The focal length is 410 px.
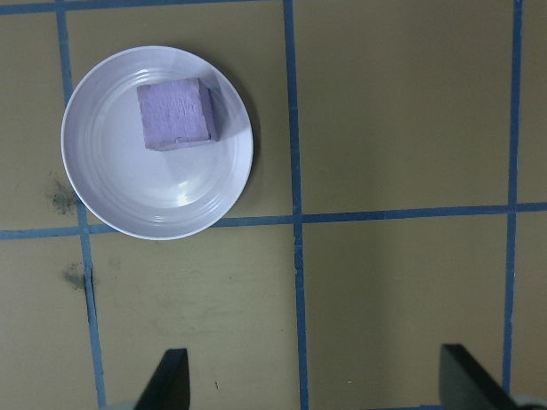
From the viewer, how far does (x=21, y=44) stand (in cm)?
44.5

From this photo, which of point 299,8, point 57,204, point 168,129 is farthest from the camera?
point 57,204

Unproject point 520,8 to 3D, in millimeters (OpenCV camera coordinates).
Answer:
(265, -211, 432)

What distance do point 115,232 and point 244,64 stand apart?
23.6 cm

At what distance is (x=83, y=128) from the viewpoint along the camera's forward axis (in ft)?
1.444

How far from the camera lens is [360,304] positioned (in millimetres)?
475

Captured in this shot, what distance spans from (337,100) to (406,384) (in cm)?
34.2

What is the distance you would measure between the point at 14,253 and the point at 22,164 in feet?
0.337

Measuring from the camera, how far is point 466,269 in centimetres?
46.7

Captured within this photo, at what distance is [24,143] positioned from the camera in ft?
1.503

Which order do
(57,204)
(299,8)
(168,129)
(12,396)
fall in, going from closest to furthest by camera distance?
1. (168,129)
2. (299,8)
3. (57,204)
4. (12,396)

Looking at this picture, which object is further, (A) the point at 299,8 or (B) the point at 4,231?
(B) the point at 4,231

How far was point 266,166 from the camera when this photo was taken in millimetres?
457

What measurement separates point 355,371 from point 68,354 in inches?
13.37

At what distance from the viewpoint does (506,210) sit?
45.8 cm

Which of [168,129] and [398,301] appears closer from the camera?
[168,129]

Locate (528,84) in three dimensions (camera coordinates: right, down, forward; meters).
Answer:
(0.278, -0.132, 0.441)

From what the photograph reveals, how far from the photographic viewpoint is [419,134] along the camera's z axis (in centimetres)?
45.0

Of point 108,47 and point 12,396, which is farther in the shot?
point 12,396

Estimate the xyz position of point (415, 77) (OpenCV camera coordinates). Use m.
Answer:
(0.154, -0.138, 0.442)

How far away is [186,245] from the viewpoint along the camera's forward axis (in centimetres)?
46.9

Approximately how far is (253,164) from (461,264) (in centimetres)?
26.2

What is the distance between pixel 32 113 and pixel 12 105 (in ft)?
0.078
